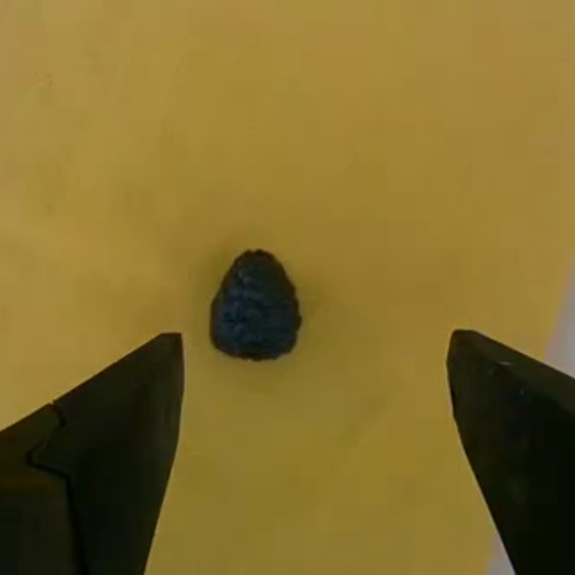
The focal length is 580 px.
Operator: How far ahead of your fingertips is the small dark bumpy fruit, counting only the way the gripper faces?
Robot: Around 3.2 centimeters.
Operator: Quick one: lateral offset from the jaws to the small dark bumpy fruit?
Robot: 0.9 centimeters left.
